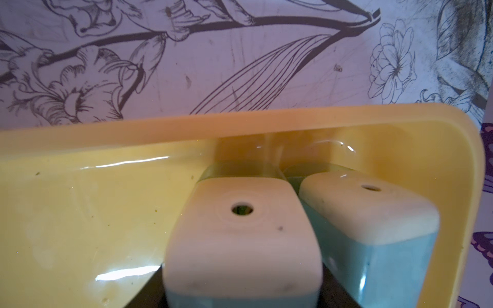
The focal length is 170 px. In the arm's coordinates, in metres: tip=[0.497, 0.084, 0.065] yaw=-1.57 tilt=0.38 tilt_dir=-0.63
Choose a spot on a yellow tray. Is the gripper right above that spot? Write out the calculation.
Yellow tray: pixel (96, 185)
Going straight down, the gripper lands at: (229, 205)
Gap right in the picture ≈ -0.093 m
Gap up in the picture ≈ 0.024 m
Picture right, in the arm's axes = (cos(yaw), sin(yaw)) = (cos(-1.57), sin(-1.57)) = (0.001, -1.000)
Picture up, in the arm's axes = (-sin(yaw), cos(yaw)) = (1.000, 0.001)
Move = gap right × picture right + gap up × picture up = -0.093 × (0.001, -1.000) + 0.024 × (1.000, 0.001) = (0.024, 0.093) m
Target = tip + move = (0.497, 0.084) + (0.024, 0.093) = (0.521, 0.177) m
Length of the move = √(0.024² + 0.093²) = 0.096 m
Lined up (within 0.02 m)? 0.096 ≥ 0.02, so no
